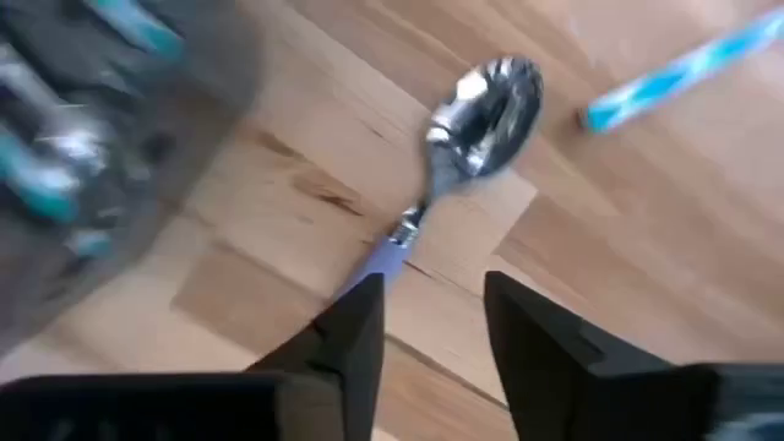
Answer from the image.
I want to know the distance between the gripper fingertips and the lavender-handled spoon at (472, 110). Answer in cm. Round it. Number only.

8

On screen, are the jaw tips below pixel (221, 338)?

no

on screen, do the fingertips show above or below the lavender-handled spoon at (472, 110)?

below

